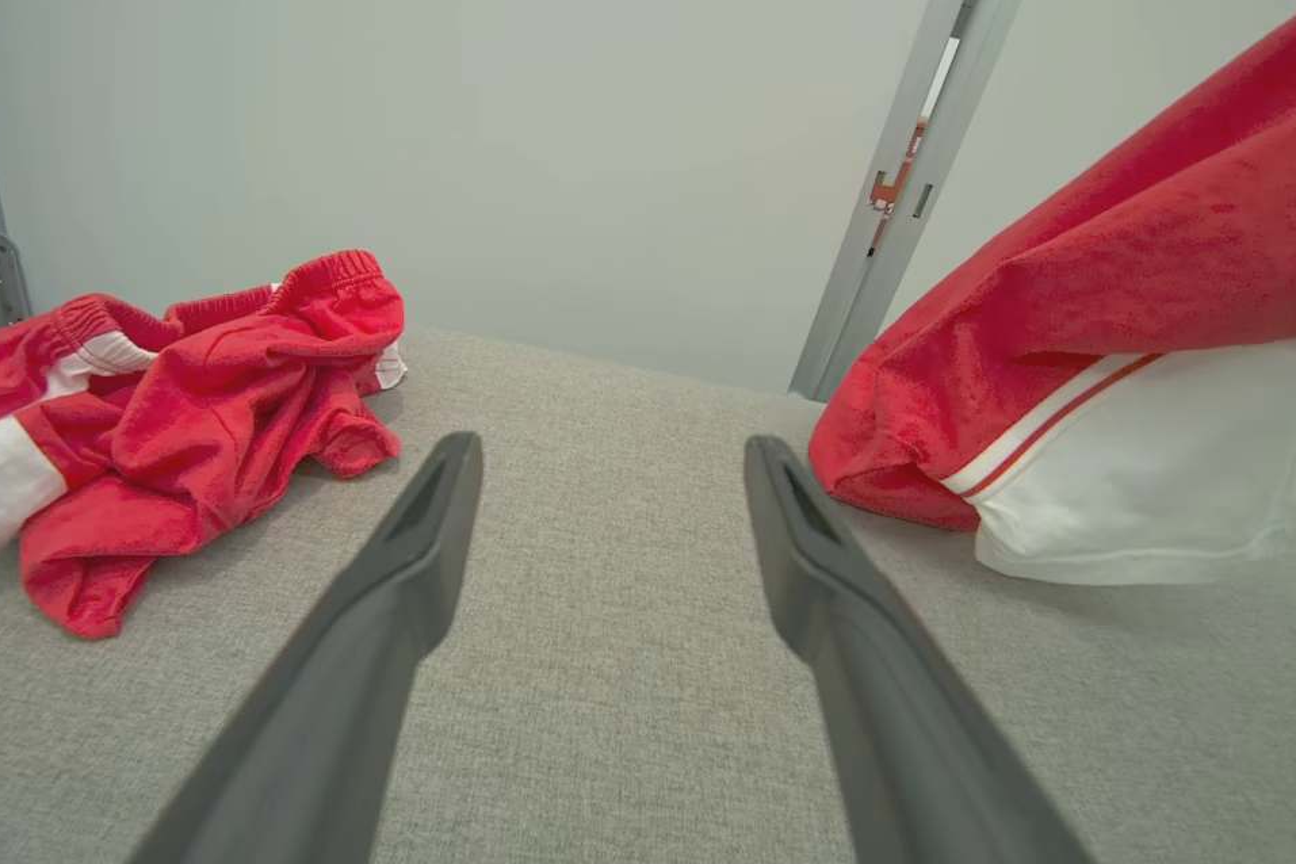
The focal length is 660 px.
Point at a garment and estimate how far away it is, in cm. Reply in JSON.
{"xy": [113, 429], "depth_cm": 24.6}
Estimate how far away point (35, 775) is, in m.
0.179
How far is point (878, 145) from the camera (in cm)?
66.1
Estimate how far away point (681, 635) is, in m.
0.256
